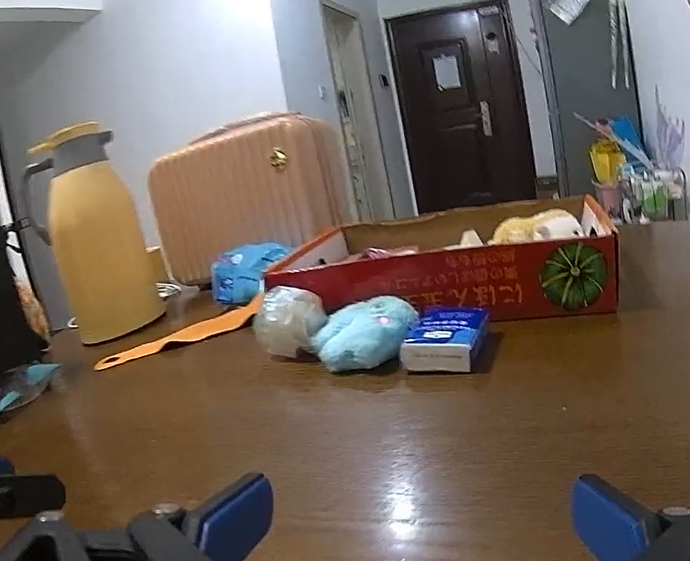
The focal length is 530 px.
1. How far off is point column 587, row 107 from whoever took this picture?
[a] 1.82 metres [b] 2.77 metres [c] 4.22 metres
[b]
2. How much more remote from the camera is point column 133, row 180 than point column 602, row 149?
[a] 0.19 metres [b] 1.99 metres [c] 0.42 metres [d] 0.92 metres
[d]
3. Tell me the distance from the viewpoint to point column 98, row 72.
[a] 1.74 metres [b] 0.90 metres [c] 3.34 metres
[c]
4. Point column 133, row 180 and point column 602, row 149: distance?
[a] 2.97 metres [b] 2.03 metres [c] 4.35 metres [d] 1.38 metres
[a]
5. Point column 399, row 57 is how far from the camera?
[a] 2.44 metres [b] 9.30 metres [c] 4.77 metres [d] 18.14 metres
[c]
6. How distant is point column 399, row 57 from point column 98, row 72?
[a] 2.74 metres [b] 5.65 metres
[a]
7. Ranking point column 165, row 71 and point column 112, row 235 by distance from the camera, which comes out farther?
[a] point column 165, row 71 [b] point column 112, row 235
[a]
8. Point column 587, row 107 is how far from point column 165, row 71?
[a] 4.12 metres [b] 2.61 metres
[b]
